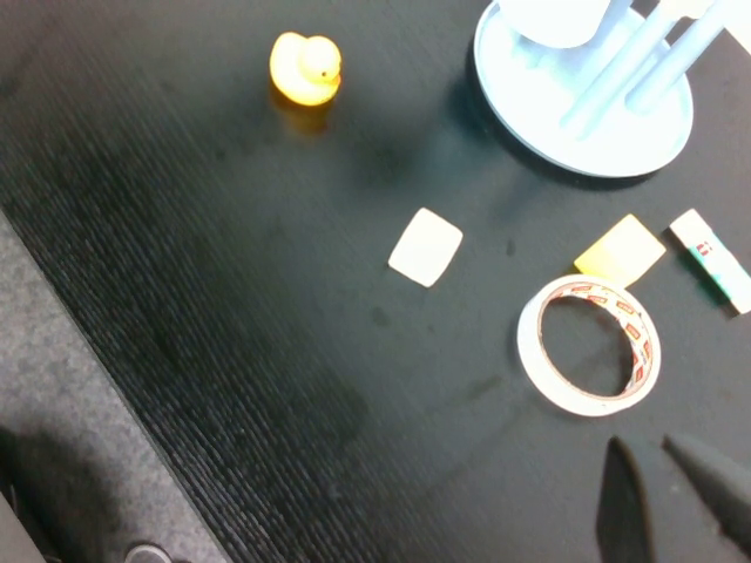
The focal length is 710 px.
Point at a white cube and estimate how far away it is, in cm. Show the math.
Position in the image: (424, 252)
Edges: (408, 278), (443, 219)
Size in the image = sqrt((443 - 408)**2 + (278 - 219)**2) = 69 px
True size ~ 4.5 cm
Depth = focal length * true size / size in the image = 710 * 4.5 / 69 = 46.3 cm
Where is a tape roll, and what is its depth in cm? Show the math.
Position in the image: (590, 287)
Edges: (537, 294), (641, 398)
Size in the image = sqrt((641 - 537)**2 + (398 - 294)**2) = 147 px
True size ~ 9.2 cm
Depth = focal length * true size / size in the image = 710 * 9.2 / 147 = 44.4 cm
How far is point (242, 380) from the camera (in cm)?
41.7
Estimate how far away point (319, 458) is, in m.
0.41
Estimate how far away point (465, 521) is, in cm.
41.8
